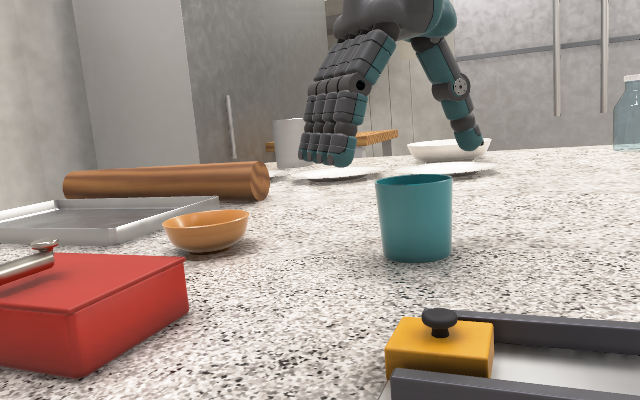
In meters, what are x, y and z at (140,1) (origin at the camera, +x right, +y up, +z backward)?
(-0.778, 0.860, -2.155)

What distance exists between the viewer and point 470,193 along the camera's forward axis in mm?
983

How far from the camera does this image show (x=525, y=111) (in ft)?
10.370

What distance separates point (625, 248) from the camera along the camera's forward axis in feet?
1.799

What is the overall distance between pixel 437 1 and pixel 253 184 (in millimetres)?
673

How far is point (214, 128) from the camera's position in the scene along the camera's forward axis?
229.4cm

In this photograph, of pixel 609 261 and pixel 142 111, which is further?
pixel 142 111

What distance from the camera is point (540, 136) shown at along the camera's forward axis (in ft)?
10.347

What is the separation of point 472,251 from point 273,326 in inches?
11.02

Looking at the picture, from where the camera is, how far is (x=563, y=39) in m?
3.011

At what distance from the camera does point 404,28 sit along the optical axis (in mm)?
491

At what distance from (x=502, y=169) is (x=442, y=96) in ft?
2.655

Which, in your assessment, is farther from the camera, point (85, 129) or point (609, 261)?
point (85, 129)

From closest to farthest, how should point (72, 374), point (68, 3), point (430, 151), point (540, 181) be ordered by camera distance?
point (72, 374) → point (540, 181) → point (430, 151) → point (68, 3)

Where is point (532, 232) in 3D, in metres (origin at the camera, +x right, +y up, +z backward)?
(0.277, -0.042, -0.649)

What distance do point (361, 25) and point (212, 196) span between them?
62.8cm

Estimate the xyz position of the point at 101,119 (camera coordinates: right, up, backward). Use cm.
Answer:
(-103.6, 38.2, -235.6)

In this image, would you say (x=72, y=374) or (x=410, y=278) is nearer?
(x=72, y=374)

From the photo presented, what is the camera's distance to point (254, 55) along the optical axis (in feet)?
8.671

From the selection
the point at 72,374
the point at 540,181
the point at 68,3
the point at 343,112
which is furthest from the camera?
the point at 68,3

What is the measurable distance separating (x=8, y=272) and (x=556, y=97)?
3.175m

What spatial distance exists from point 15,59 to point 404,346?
8.203 ft

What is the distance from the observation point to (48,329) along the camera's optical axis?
0.352 meters
